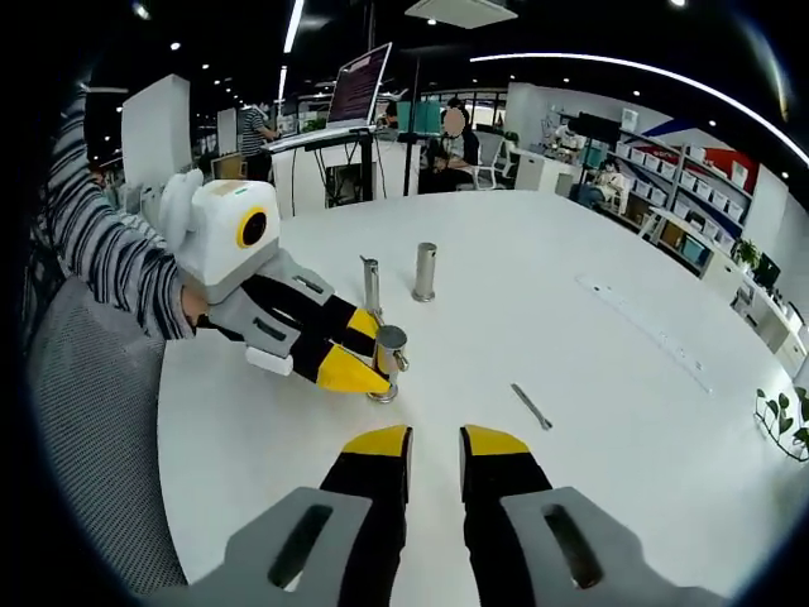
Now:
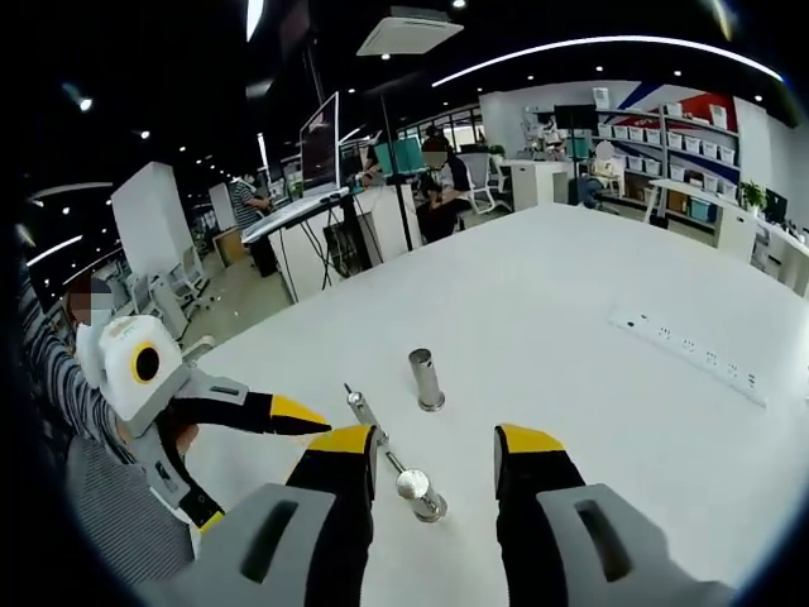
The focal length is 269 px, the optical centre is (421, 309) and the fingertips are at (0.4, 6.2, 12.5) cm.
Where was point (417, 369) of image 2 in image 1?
[422, 257]
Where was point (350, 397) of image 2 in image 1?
[366, 264]
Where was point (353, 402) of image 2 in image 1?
[368, 264]
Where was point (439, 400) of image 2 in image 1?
[429, 295]
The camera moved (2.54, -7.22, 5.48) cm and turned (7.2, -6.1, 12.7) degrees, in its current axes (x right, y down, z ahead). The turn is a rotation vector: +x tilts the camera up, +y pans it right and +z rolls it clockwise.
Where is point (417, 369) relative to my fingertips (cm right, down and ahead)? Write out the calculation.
Match in image 1: (422, 257)
Lens distortion: small
Corrected for the turn = (422, 257) rotated by (-7.2, 6.1, -12.7) degrees = (443, 289)
Disparity in y = 289 − 369 = -80 px
Pixels from centre = 289 − 309 = -20 px
Depth = (focal length × move down − pixels from centre × move ahead) ÷ disparity = (269 × (-7.22) − (-20) × 5.48) ÷ (-80) = (-1942.18 − (-109.6)) ÷ (-80) = -1832.58 ÷ (-80) = 22.9 cm
Right of the camera = (x − centre x) × depth ÷ focal length = (417 − 421) × 22.9 ÷ 269 = -0.3 cm
Down from the camera = (y − centre y) × depth ÷ focal length = (369 − 309) × 22.9 ÷ 269 = 5.1 cm
Offset = (right, down, depth) − fingertips = (-0.3, 5.1, 22.9) − (0.4, 6.2, 12.5) = (-0.7, -1.1, 10.4) cm
Is that point where the fingertips would close? no
